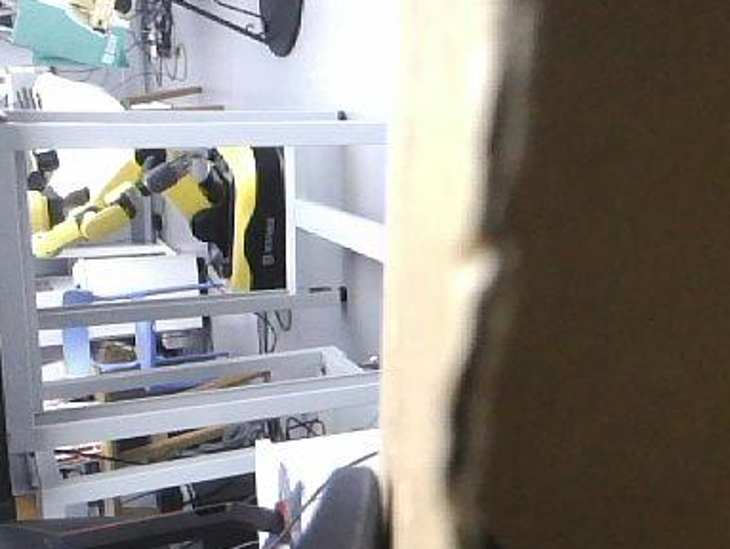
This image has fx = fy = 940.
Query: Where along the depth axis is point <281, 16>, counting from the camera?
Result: Approx. 346.4 cm.
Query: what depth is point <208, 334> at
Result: Approx. 416.4 cm.
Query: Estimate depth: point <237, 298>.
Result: Approx. 341.6 cm.
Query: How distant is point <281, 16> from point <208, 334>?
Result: Approx. 144.8 cm.
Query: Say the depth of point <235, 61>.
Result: Approx. 412.3 cm.
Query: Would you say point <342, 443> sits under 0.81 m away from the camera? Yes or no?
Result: No.
